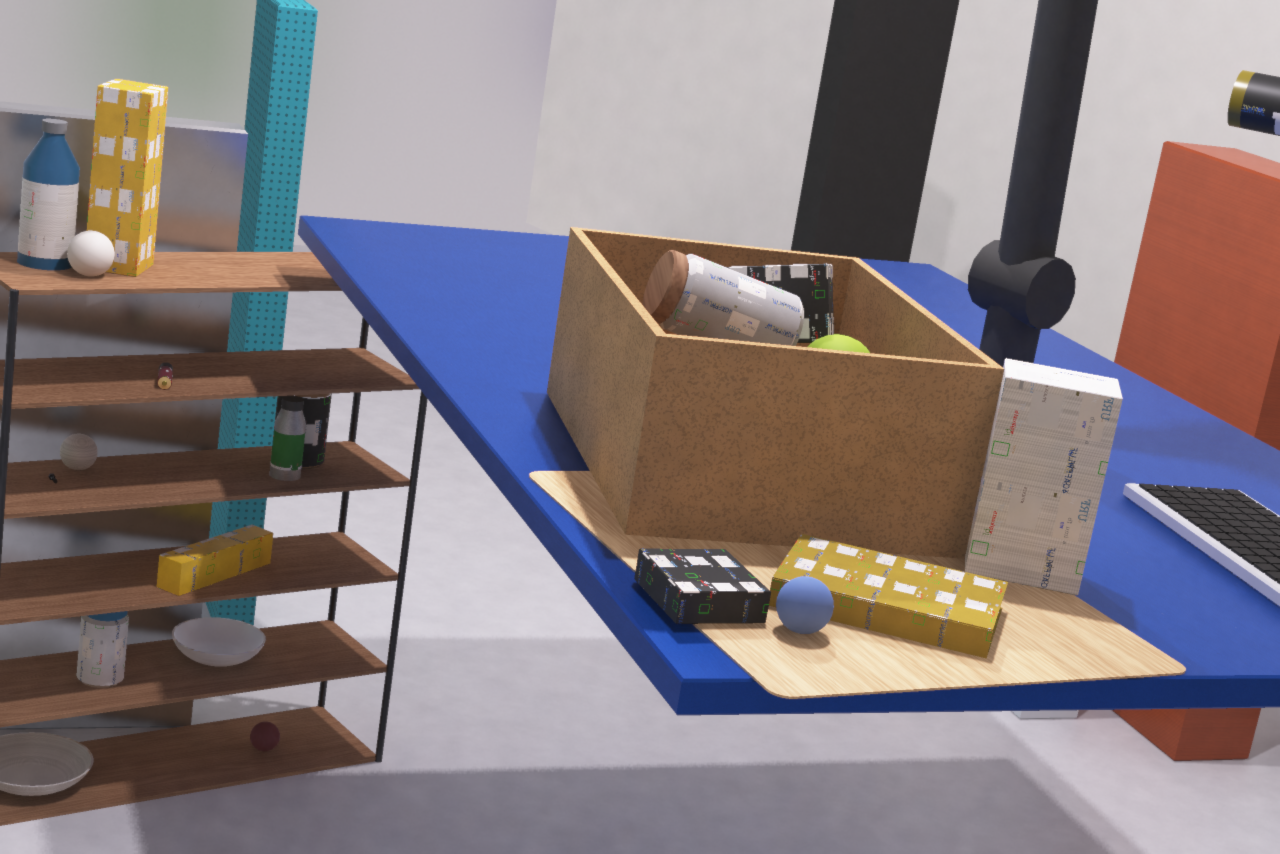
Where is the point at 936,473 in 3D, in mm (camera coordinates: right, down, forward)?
(249, 39, 1710)

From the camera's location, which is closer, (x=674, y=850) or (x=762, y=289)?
(x=762, y=289)

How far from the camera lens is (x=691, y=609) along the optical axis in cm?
149.8

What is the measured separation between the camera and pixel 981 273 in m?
2.131

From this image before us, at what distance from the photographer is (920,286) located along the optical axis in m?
2.851

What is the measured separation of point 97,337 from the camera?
2.758 m

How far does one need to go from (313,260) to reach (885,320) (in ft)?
3.620

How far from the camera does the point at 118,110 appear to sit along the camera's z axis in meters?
2.510

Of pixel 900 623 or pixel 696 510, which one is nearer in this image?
pixel 900 623

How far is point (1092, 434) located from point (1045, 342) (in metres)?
0.988

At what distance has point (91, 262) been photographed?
8.227ft

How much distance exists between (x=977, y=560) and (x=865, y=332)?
1.208 feet

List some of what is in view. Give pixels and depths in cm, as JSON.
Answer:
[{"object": "ball", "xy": [804, 605], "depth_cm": 149.3}, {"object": "jar", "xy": [720, 302], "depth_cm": 179.0}]

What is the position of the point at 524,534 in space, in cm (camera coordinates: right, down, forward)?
(-22.7, 21.1, 399.6)

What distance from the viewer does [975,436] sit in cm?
170.7

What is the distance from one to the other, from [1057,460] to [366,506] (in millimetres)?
2511

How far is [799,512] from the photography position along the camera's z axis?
1.695 m

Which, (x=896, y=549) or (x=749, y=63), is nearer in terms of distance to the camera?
(x=896, y=549)
